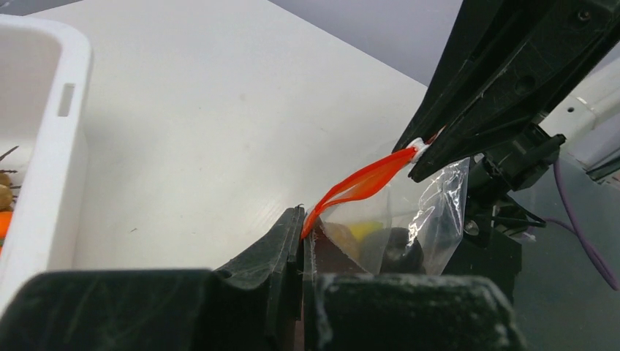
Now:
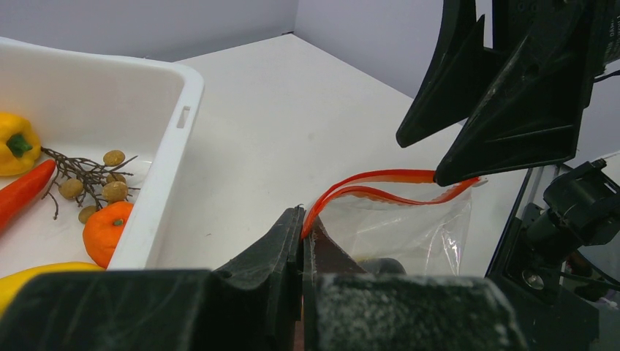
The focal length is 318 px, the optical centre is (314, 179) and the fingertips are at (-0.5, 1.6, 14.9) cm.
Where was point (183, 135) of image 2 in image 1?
[70, 125]
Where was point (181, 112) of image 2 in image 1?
[62, 92]
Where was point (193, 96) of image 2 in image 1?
[77, 67]
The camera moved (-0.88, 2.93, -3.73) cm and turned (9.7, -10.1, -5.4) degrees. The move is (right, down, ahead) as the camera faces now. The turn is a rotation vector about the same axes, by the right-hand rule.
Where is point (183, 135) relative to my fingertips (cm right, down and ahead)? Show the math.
Match in image 1: (70, 125)
Lens distortion: small
With the camera's turn undone = (70, 125) rotated by (-9.7, 10.1, 5.4) degrees = (155, 165)
Shift in y = 165 - 135 = 30 px
Pixels from centre = 165 - 179 = -14 px
Depth = (focal length × move down - pixels from centre × move ahead) / shift = (318 × 2.93 - (-14) × (-3.73)) / 30 = (931.74 - 52.22) / 30 = 879.52 / 30 = 29.3 cm
Right of the camera = (x - centre x) × depth / focal length = (183 - 314) × 29.3 / 318 = -12.1 cm
Down from the camera = (y - centre y) × depth / focal length = (135 - 179) × 29.3 / 318 = -4.1 cm
From the fingertips = (right, down, depth) - fingertips = (-12.1, -4.1, 29.3) - (-0.5, 1.6, 14.9) = (-11.6, -5.7, 14.4) cm
Between the fingers? no
